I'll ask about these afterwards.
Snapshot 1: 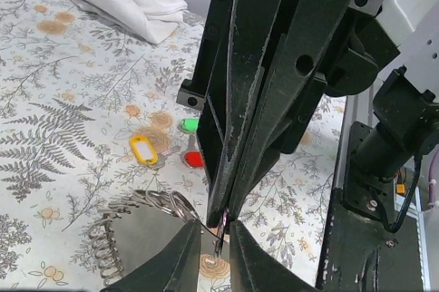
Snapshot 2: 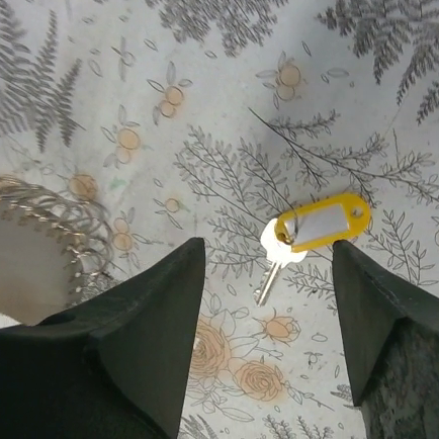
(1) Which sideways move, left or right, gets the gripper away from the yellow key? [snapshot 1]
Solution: right
